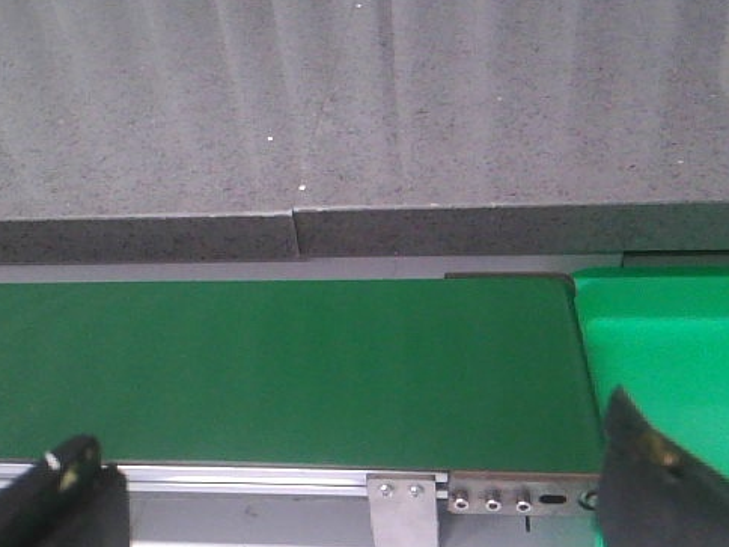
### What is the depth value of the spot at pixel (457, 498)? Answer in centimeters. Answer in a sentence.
The spot at pixel (457, 498) has a depth from the camera of 35.6 cm.

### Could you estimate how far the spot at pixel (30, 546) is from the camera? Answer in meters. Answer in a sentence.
The estimated depth of the spot at pixel (30, 546) from the camera is 0.086 m.

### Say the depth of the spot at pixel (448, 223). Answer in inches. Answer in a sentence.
The spot at pixel (448, 223) appears at a camera distance of 19.8 in.

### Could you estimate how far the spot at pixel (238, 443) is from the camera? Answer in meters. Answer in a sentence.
The distance from the camera to the spot at pixel (238, 443) is 0.378 m.

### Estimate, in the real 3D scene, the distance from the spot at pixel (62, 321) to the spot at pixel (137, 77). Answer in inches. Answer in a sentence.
Going straight from the spot at pixel (62, 321) to the spot at pixel (137, 77) covers 13.4 in.

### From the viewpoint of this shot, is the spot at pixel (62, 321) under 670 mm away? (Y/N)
Y

